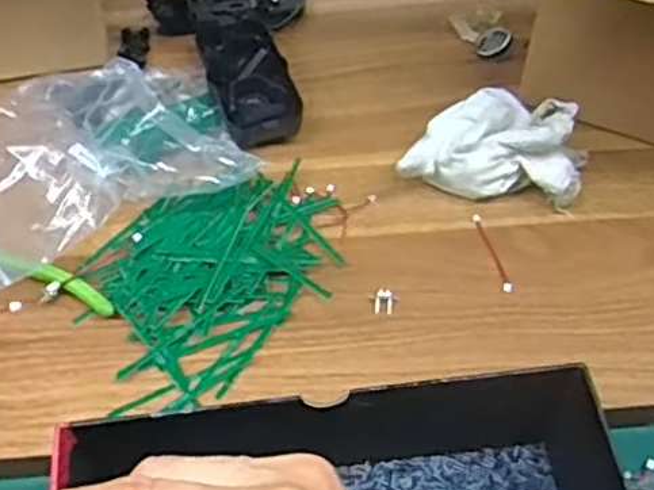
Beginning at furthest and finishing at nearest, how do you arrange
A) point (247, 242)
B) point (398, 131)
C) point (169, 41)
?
1. point (169, 41)
2. point (398, 131)
3. point (247, 242)

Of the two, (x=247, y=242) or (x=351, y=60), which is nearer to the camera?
(x=247, y=242)

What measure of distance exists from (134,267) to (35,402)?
9.1 cm

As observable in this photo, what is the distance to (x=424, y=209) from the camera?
0.510 metres

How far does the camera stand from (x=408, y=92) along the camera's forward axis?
0.577 meters

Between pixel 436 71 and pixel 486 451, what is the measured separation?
0.924ft

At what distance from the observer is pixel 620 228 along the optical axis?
50.3cm

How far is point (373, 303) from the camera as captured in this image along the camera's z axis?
18.32 inches

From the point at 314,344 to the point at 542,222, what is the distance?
163 millimetres

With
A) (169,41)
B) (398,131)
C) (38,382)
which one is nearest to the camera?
(38,382)

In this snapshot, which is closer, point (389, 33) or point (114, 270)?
point (114, 270)

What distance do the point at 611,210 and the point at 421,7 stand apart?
0.227 m

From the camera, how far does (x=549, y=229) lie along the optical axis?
1.646 feet

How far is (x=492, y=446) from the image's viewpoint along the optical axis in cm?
43.3

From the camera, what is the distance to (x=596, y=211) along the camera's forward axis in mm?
510

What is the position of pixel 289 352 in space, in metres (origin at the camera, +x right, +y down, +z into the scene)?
(-0.021, 0.059, 0.448)

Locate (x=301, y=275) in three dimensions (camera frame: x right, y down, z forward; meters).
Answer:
(-0.015, 0.018, 0.475)

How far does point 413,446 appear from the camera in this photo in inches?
16.96

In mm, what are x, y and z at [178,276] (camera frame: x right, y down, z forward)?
(-85, 18, 467)

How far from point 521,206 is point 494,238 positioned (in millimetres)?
32

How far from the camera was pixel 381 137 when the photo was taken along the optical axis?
545mm

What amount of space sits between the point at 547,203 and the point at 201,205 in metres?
0.214
